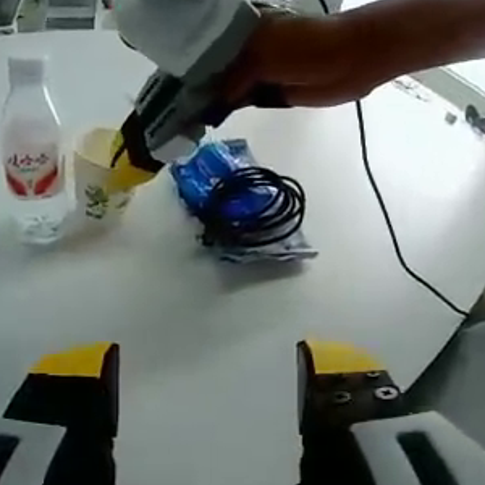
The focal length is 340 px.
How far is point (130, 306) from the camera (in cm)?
27.1
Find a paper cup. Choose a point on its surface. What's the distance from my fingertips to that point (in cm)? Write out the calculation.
Where the fingertips would meet: pixel (202, 327), depth ~ 12.4 cm
Paper cup: pixel (99, 206), depth ~ 29.7 cm
Ahead = object depth - fingertip depth = 29.7 - 12.4 = 17.3 cm
Right of the fingertips ~ -9.7 cm
Down from the fingertips ~ -4.1 cm
Distance = sqrt(ahead**2 + right**2 + down**2) = sqrt(17.3**2 + (-9.7)**2 + (-4.1)**2) = 20.3 cm
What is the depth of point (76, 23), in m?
2.156
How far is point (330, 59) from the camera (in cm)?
18.6
